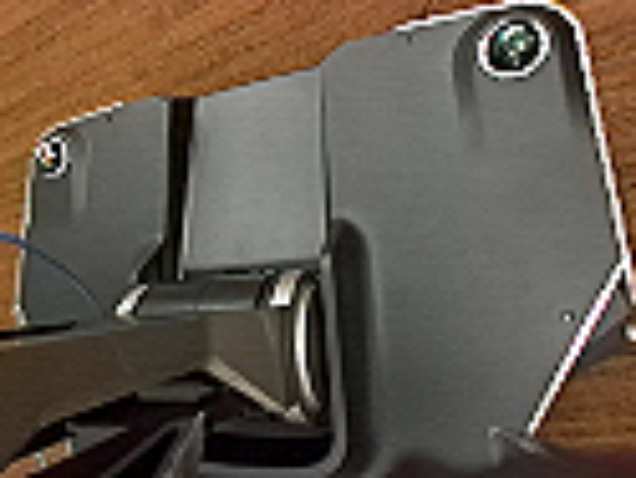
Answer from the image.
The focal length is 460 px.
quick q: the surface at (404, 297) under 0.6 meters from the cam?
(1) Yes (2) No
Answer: 1
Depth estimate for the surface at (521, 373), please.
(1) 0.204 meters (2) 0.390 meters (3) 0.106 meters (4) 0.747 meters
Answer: 2
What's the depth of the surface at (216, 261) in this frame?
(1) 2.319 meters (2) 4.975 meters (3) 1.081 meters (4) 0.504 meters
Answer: 4
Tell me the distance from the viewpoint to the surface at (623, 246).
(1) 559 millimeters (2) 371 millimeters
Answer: 2
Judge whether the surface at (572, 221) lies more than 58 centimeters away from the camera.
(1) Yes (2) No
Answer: 2
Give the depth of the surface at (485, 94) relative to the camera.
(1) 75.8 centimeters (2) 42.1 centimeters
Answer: 2
